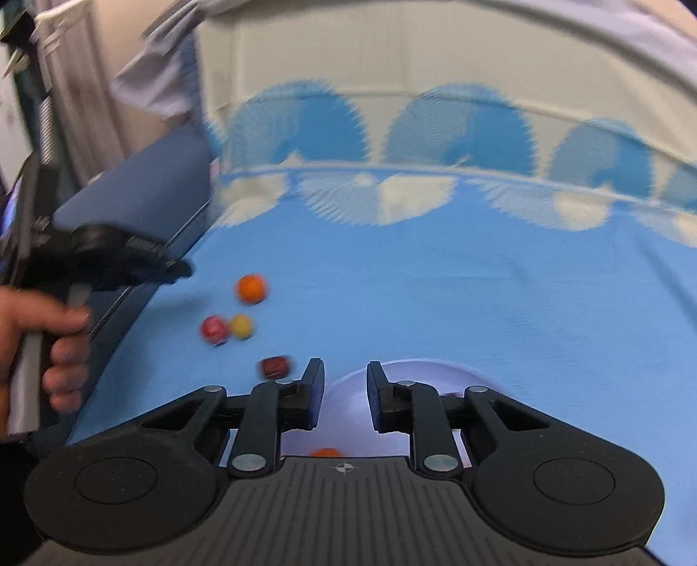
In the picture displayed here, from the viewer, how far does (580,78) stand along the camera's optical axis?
0.360 metres

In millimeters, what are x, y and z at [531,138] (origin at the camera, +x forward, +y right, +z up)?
(450, 320, 266)

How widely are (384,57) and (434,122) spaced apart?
14.1 centimetres

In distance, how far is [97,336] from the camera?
0.314m

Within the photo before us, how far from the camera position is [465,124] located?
468mm

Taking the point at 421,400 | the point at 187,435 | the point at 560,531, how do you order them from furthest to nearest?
the point at 421,400
the point at 187,435
the point at 560,531

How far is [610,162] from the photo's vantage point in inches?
16.57

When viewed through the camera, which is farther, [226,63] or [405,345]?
[226,63]

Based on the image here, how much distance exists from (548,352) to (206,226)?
0.561 m

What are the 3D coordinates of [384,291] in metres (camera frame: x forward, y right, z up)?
(0.367, 0.043, 0.001)

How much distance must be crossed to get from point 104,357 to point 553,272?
1.880 feet

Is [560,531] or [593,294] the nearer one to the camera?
[560,531]

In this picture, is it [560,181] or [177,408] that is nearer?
[177,408]

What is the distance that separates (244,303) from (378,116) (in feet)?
1.230

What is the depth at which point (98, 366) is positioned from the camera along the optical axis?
0.309 metres

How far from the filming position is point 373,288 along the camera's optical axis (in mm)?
373

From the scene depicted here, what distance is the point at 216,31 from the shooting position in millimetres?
437

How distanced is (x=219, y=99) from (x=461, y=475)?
2.199ft

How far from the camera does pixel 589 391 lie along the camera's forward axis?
230mm

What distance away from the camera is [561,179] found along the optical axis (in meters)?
0.473

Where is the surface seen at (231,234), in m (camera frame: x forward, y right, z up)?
(0.511, -0.191, 0.097)

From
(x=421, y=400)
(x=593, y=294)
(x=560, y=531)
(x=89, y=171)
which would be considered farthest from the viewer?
(x=89, y=171)

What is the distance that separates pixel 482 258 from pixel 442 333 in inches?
5.11
